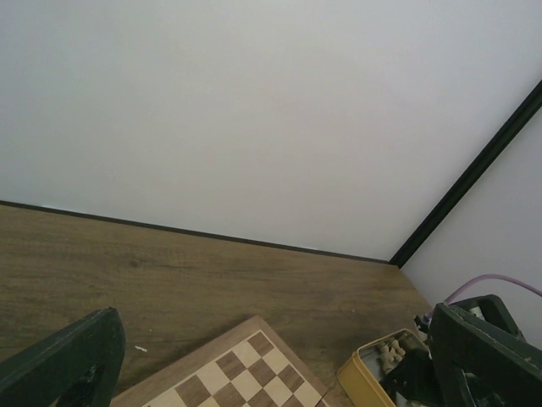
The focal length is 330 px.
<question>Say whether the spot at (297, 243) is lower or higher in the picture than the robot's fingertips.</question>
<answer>higher</answer>
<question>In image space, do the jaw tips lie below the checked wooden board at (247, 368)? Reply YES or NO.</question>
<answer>NO</answer>
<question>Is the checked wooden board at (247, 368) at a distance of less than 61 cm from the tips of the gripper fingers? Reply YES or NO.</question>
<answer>YES</answer>
